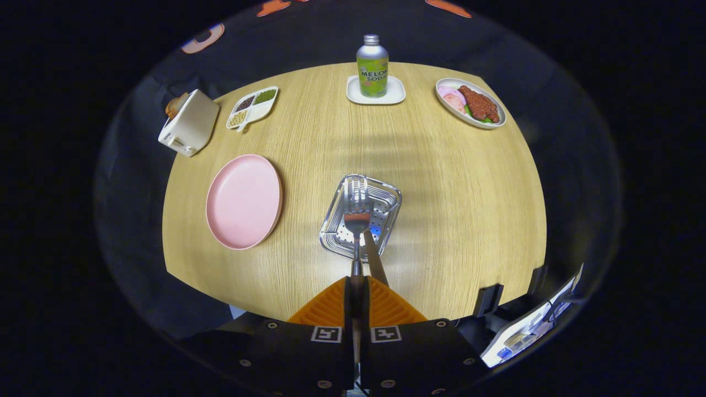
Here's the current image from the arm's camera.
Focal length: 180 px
### What's the length of the vector from the pink plate at (243, 200) to the wooden table at (463, 220) in mm? No need to be exact.
427

### Which one is less deep in the scene, the wooden table at (463, 220) or the divided snack tray at (252, 106)?
wooden table

### How far does the camera sit from the pink plate at (243, 200) in mm? No need to be exact.
320

### What is the distance between the camera and the spot at pixel (482, 280) in mm? No need to be exact.
257

### Estimate the distance that separates the divided snack tray at (252, 106) and the spot at pixel (442, 81). In mm, please. No need to be exact.
511

